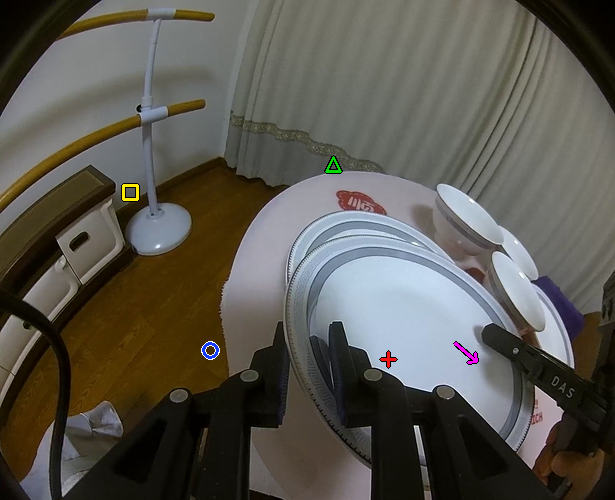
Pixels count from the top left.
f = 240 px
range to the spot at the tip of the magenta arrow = 5.0 inches
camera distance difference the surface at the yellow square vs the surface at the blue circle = 10.6 inches
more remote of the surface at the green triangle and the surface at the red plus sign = The surface at the green triangle
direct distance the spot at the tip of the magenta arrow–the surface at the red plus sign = 3.0 inches
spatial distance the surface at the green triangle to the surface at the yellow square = 46.0 inches
